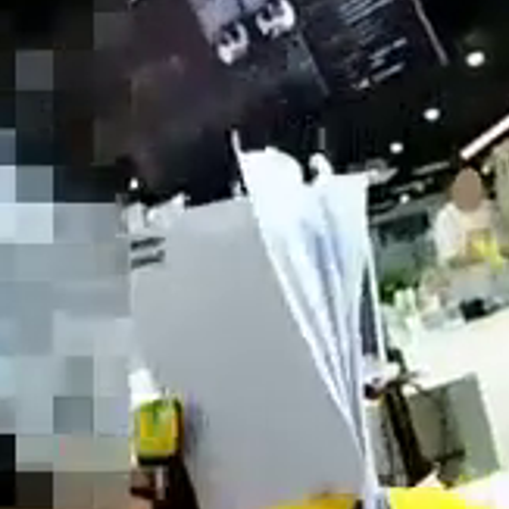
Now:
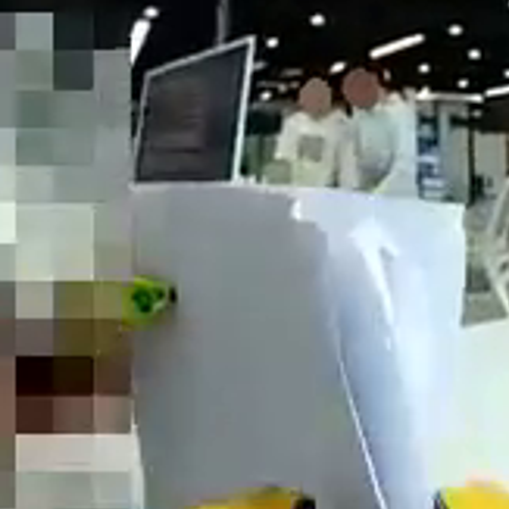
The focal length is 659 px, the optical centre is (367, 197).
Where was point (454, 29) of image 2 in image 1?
out of view
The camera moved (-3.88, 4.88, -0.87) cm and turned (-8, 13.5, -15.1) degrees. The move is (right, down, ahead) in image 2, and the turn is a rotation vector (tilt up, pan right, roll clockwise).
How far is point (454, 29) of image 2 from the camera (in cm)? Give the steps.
Match in image 1: out of view, so can't triangulate
Estimated depth ≈ 507.2 cm
